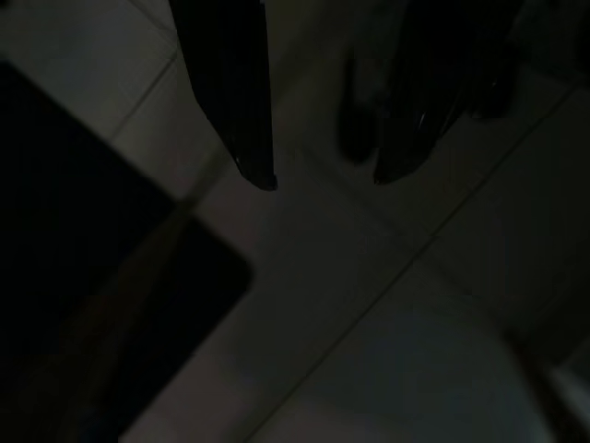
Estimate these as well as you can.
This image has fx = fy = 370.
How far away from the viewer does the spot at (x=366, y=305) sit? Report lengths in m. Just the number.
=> 0.742
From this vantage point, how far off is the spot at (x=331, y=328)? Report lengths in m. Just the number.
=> 0.756
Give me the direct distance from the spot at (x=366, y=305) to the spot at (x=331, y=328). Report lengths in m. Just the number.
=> 0.086
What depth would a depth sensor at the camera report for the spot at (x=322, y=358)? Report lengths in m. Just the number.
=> 0.771
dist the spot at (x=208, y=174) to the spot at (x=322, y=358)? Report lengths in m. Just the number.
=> 0.444
